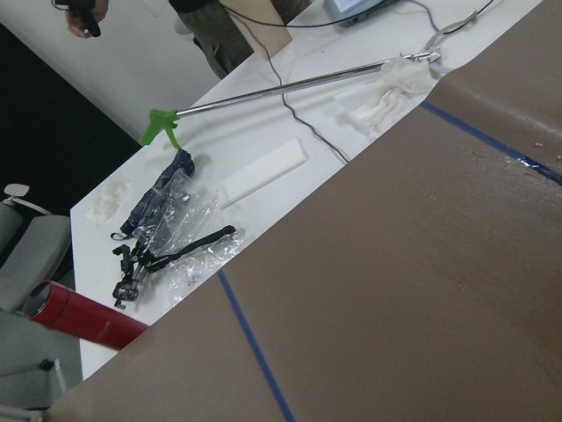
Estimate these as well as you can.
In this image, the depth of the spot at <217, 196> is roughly 89.7 centimeters.
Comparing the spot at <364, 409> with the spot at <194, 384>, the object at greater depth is the spot at <194, 384>.
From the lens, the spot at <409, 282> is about 46.9 centimeters away.
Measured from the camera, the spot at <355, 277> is 50.7 centimeters away.
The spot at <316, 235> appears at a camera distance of 57.2 centimeters.
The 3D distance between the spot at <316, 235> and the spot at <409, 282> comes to 15.1 centimeters.
